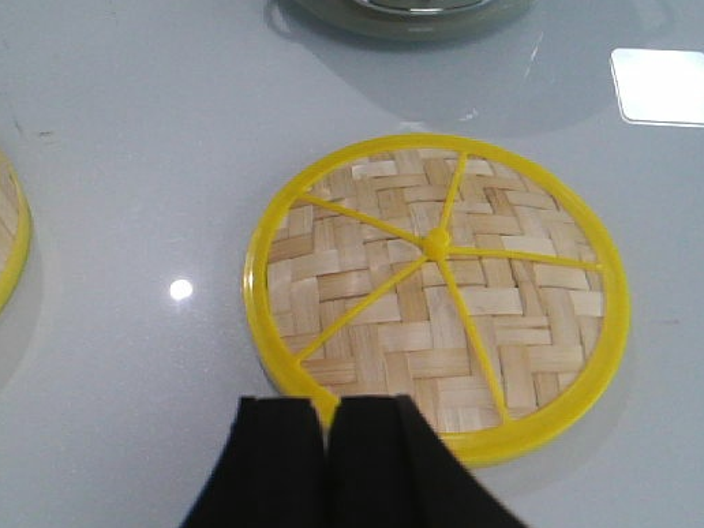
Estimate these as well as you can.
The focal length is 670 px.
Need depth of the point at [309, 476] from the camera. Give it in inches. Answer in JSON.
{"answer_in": 3.6}

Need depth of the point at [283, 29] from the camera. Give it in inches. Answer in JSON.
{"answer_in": 21.6}

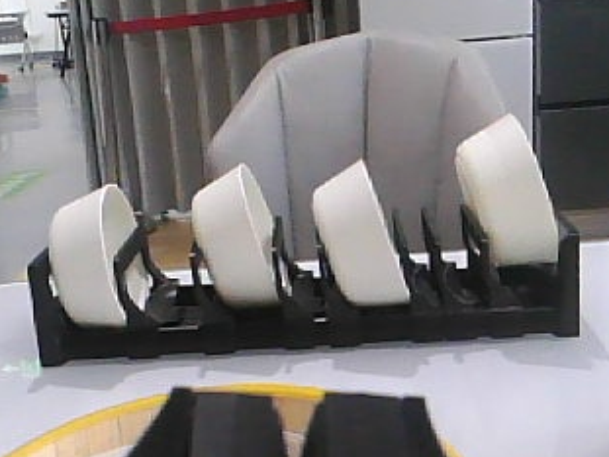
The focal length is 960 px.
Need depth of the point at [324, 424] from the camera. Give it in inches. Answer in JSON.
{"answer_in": 4.2}

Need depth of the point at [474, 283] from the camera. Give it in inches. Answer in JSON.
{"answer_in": 30.0}

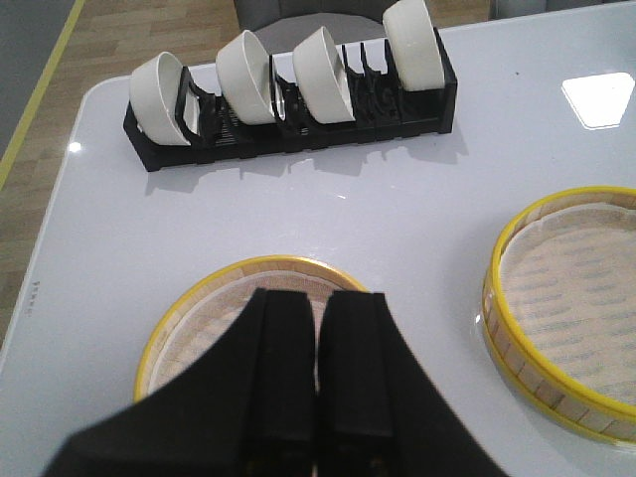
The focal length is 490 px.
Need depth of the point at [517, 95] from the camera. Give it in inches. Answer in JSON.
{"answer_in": 25.6}

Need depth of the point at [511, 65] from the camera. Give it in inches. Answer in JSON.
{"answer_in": 27.2}

